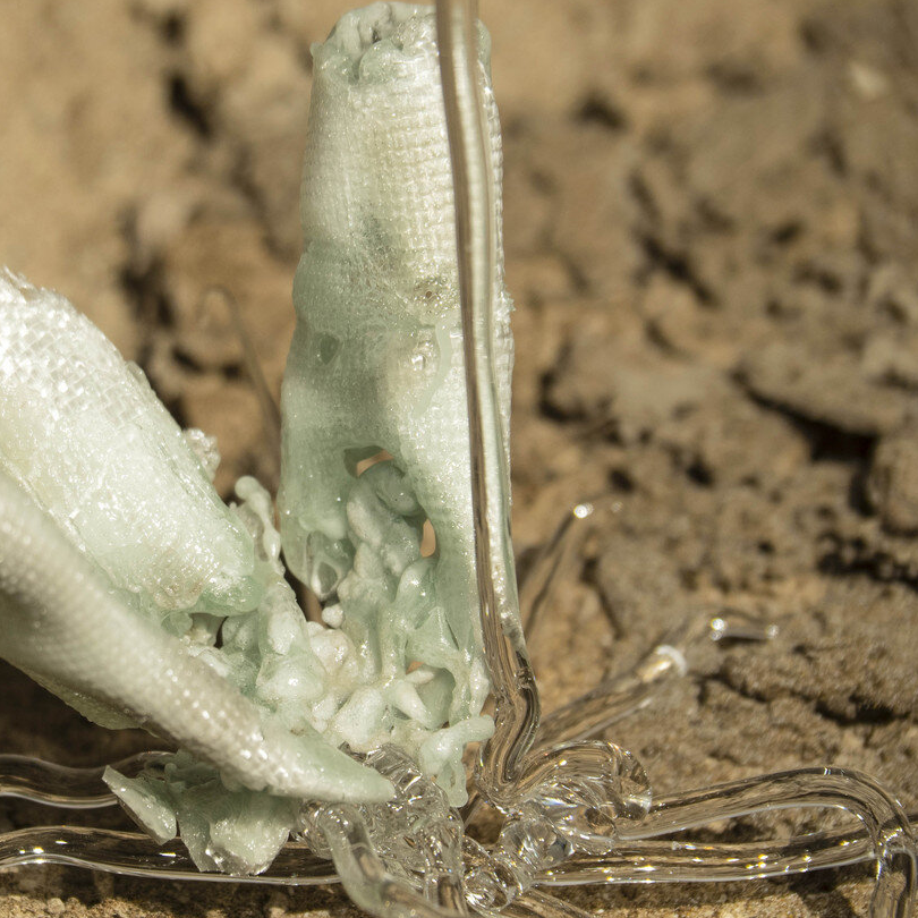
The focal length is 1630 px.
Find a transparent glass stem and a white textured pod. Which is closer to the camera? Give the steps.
Transparent glass stem: at (644, 676), depth ≈ 18.5 cm
White textured pod: at (383, 346), depth ≈ 16.2 cm
Depths: 16.2 < 18.5
Answer: white textured pod
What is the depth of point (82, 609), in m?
0.14
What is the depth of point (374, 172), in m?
0.16
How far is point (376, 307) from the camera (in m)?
0.16
